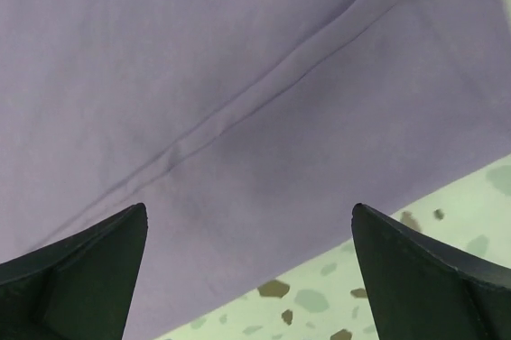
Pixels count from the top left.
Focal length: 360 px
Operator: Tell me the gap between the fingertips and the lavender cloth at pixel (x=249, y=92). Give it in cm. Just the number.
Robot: 6.9
